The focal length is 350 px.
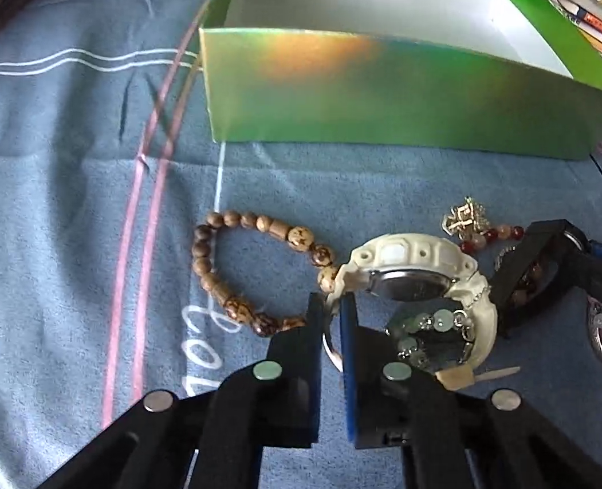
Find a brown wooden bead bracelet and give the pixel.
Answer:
[242, 272]

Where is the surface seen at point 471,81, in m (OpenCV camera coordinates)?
(0.084, -0.080, 0.145)

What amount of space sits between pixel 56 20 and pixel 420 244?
0.388 m

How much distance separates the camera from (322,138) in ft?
0.608

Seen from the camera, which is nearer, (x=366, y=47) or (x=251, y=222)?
(x=366, y=47)

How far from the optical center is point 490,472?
0.179 ft

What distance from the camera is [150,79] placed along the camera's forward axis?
0.204m

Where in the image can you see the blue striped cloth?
[12,203]

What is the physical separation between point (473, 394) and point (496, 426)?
0.094 m

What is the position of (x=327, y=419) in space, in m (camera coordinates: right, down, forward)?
(0.010, 0.072, 0.132)

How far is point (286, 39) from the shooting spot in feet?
0.410

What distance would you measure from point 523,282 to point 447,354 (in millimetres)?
74

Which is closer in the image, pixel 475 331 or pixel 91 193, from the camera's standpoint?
pixel 475 331

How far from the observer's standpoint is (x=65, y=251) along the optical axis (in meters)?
0.150

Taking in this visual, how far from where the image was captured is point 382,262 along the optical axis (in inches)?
4.74

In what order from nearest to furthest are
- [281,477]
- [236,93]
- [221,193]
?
[281,477] → [236,93] → [221,193]

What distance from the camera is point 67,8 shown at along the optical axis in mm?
248

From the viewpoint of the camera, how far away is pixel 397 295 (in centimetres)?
13.0

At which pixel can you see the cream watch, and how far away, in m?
[420,267], 0.116 m

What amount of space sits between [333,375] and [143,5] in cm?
33.7
